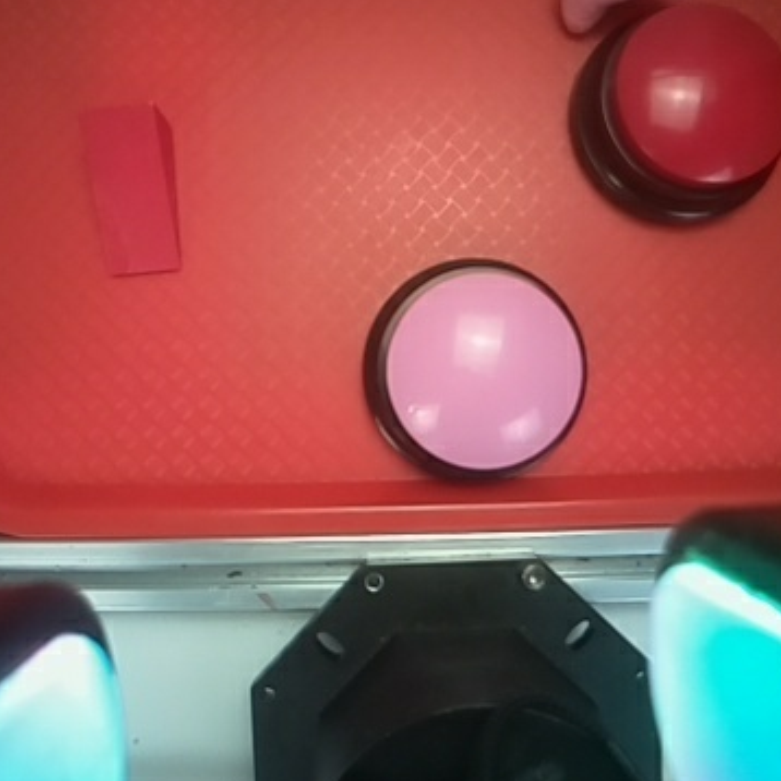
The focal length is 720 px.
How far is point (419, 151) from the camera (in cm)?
28.7
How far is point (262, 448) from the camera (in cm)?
28.5
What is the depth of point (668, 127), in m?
0.255
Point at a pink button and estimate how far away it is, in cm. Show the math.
Position in the image: (481, 369)
Endpoints: (365, 369), (585, 369)
Apparent size = 585 - 365 = 220 px
True size ≈ 7.9 cm
Distance = focal length × true size / apparent size = 720 × 7.9 / 220 = 25.9 cm
